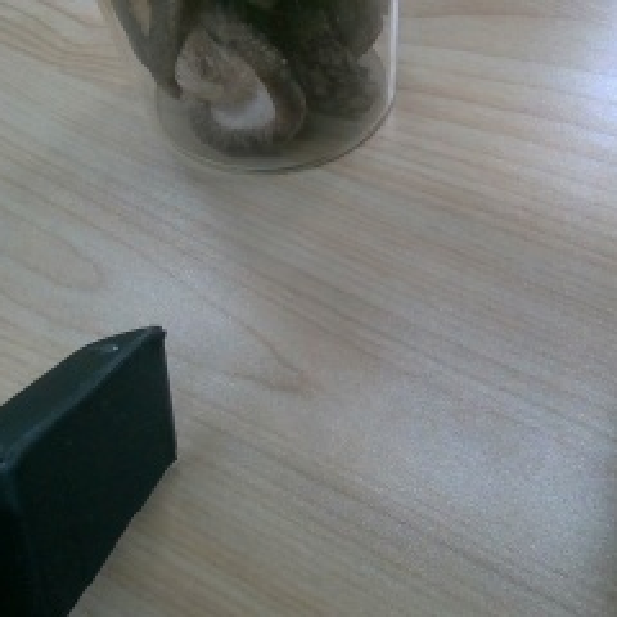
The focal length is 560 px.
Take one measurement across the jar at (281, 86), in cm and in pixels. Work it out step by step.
Physical size ≈ 5.8 cm
Endpoints: (140, 86), (394, 86)
Apparent size = 394 - 140 = 254 px
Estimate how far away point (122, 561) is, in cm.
9.0
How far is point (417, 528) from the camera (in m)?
0.09
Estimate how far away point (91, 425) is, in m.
0.06
